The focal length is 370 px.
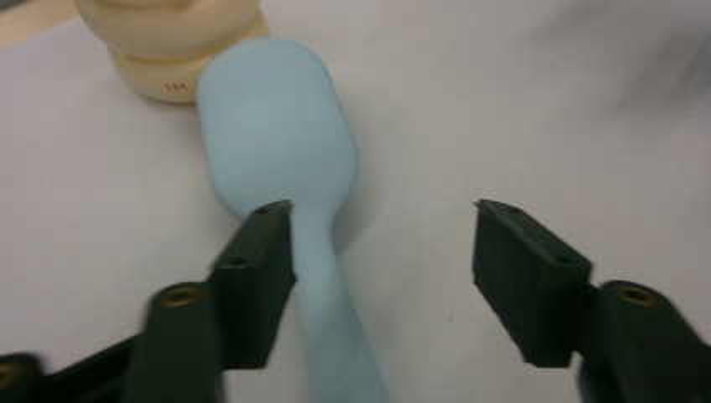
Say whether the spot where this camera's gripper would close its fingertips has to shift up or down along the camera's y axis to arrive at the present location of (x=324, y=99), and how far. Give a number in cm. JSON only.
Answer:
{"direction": "up", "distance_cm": 5.9}

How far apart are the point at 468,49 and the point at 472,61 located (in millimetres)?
13

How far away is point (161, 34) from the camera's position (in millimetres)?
192

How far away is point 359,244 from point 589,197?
0.136 metres

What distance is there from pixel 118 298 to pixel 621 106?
32.3cm

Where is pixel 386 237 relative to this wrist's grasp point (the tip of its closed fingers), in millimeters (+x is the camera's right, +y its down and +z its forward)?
(7, 11, 80)

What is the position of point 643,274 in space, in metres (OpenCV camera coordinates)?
(0.147, 0.037, 0.184)

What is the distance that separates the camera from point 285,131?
0.562 feet

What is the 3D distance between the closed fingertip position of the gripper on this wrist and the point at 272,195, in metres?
0.068

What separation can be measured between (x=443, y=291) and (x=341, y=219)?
0.065m

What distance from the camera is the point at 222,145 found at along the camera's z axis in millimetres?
170

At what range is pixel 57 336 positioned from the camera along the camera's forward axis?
0.165 meters

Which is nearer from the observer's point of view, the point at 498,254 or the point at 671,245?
the point at 498,254

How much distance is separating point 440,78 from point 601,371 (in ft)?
0.753

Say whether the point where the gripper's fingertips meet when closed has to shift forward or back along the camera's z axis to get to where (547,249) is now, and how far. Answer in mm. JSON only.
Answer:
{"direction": "back", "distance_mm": 39}

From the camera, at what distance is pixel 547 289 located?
7.1cm

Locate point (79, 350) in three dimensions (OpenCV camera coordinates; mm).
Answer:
(-124, 67, 162)

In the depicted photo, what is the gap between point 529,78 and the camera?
0.259 meters

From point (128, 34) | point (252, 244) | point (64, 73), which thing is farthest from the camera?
point (64, 73)

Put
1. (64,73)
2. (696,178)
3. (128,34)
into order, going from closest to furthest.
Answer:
(128,34), (696,178), (64,73)

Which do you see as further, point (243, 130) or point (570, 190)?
point (570, 190)

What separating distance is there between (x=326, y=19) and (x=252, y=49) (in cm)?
12.4

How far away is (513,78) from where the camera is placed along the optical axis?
0.259m

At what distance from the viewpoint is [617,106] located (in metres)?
0.245

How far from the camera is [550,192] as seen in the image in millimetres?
209

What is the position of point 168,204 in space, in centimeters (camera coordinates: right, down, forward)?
(-10.4, 0.1, 20.2)

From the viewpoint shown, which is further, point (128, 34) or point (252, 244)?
point (128, 34)
